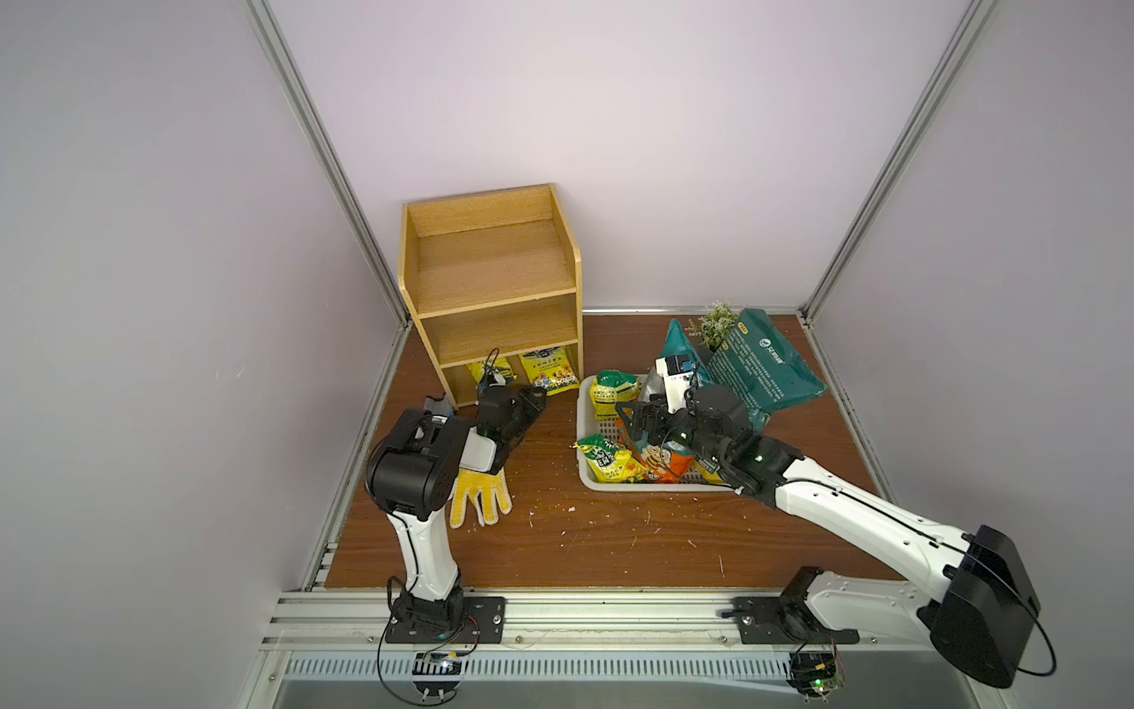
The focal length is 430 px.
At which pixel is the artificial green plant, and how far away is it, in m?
(713, 328), 0.968 m
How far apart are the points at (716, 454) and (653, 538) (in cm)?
32.1
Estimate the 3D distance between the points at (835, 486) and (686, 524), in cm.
40.8
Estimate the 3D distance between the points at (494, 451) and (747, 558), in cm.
53.3
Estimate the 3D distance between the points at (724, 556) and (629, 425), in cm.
34.9
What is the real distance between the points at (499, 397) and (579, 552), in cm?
33.6
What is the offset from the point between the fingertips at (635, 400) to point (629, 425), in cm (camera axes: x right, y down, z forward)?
-1.7, 3.4, -6.8
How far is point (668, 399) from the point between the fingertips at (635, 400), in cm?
10.1
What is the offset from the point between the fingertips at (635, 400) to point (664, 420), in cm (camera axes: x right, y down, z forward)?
3.4, 2.2, -9.4
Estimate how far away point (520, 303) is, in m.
0.824
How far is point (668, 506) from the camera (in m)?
0.882
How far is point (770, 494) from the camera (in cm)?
54.9
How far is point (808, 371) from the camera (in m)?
0.709
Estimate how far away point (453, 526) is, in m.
0.860
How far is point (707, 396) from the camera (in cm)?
59.5
